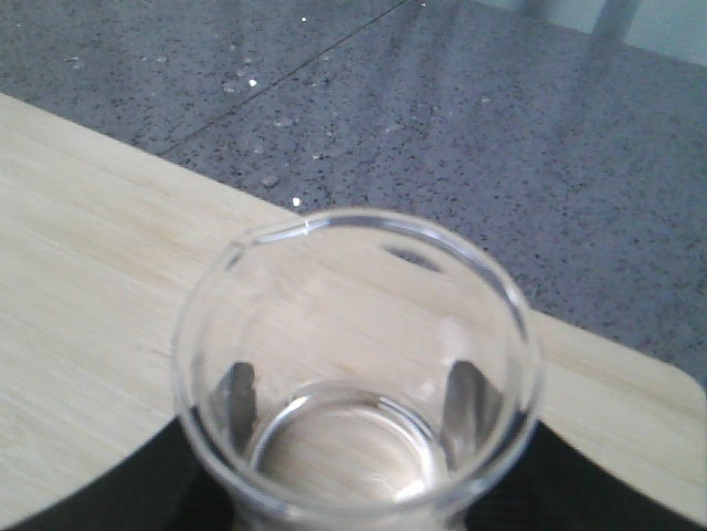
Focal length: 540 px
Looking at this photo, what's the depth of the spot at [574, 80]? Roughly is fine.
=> About 34 cm.
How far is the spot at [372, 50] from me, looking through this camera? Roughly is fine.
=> About 34 cm.
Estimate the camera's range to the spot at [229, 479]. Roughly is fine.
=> About 7 cm.
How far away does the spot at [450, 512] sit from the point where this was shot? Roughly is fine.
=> About 9 cm.
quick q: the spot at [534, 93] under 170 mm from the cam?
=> Nope.
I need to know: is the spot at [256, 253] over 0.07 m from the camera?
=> Yep.
